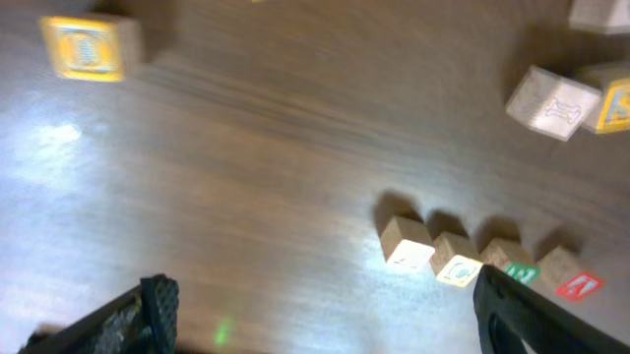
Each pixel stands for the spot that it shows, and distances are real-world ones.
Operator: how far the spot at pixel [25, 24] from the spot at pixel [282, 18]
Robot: 15.3 centimetres.
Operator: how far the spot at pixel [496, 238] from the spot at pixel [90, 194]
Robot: 34.6 centimetres.
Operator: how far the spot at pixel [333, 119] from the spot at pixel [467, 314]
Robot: 26.8 centimetres.
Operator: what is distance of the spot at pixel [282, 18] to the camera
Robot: 19.0 centimetres.
